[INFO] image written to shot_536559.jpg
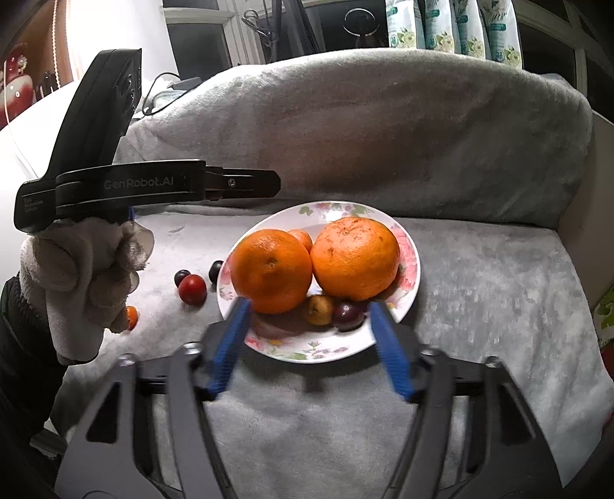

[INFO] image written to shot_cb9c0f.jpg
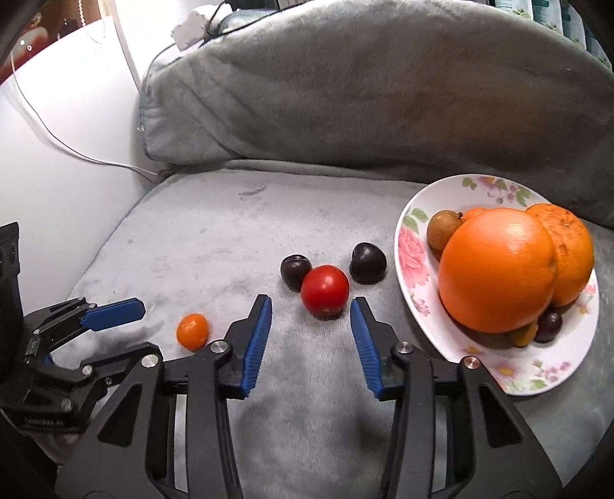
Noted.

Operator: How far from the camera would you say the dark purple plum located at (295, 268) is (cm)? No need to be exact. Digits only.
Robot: 16
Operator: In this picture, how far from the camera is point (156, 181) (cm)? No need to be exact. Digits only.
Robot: 37
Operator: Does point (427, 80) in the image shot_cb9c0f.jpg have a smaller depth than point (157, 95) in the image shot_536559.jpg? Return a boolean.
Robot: True
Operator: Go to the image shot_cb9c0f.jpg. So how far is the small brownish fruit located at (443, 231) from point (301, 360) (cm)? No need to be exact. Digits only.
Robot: 12
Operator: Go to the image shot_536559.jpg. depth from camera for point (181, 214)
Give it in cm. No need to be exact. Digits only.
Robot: 39
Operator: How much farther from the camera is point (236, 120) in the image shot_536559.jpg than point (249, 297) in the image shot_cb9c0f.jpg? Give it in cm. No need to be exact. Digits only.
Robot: 6
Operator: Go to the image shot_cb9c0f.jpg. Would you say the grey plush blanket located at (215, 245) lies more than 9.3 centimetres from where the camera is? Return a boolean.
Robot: True
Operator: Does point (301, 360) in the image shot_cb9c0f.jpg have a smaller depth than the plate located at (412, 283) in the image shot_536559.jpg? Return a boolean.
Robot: True
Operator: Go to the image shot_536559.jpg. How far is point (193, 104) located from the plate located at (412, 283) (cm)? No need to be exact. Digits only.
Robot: 32
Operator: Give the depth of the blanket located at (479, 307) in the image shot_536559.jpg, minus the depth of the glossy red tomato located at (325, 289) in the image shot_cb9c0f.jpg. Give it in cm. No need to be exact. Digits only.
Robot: 2
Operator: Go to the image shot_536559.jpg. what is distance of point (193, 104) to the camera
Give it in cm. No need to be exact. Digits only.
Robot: 24
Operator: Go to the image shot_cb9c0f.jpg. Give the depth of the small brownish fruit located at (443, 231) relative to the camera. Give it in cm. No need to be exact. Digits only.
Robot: 13
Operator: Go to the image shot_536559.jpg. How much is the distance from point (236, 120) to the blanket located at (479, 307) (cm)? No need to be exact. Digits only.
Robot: 31
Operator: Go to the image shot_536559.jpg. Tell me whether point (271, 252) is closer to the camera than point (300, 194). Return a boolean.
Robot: True
